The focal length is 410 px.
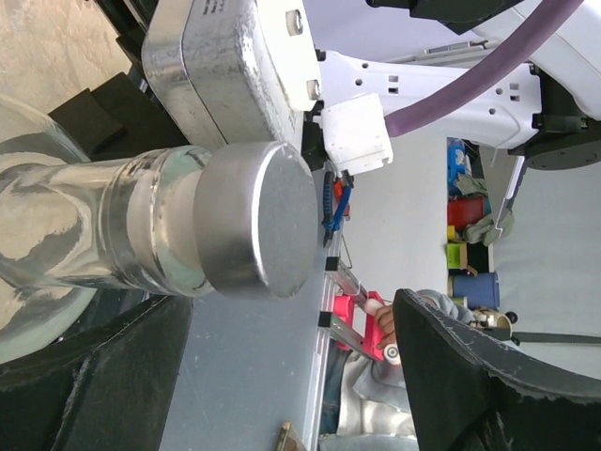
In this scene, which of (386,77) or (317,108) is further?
(386,77)

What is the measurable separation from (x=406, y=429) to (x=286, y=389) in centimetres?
54.1

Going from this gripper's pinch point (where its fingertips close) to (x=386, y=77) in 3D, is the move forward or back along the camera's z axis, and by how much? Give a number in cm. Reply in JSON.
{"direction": "forward", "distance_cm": 19.5}

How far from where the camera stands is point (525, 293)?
2.447 m

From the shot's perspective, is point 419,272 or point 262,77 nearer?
point 262,77

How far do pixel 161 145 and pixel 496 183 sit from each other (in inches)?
25.70

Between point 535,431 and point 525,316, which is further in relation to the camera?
point 525,316

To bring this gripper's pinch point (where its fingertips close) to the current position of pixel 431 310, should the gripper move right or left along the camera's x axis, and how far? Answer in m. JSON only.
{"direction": "right", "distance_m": 0.039}

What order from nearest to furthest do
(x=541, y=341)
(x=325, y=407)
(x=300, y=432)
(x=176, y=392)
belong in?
(x=176, y=392)
(x=300, y=432)
(x=325, y=407)
(x=541, y=341)

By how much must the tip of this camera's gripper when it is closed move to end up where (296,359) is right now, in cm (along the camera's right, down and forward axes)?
(-0.4, 19.8, 52.8)

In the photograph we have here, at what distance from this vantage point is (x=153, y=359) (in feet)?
0.367

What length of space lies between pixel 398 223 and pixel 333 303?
74.01 inches

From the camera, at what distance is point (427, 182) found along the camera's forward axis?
8.817 ft

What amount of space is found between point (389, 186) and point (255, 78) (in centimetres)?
275.6

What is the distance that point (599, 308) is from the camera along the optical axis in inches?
90.57

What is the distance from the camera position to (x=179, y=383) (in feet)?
1.340

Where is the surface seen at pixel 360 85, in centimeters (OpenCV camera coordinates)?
(5.2, -12.0, 34.8)

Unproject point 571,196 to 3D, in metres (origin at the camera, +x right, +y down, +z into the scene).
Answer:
(1.747, -0.185, 2.539)

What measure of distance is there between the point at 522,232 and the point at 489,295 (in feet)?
1.685

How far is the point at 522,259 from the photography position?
2.511m

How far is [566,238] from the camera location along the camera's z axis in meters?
2.471

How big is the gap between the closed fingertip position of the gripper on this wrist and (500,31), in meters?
0.189

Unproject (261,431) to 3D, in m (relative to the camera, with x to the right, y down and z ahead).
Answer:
(-0.054, 0.290, 0.568)

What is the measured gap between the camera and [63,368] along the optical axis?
7.5 centimetres

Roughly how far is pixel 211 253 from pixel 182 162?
0.024m

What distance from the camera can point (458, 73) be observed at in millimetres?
347

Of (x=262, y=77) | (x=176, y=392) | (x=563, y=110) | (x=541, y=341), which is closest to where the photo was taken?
(x=262, y=77)
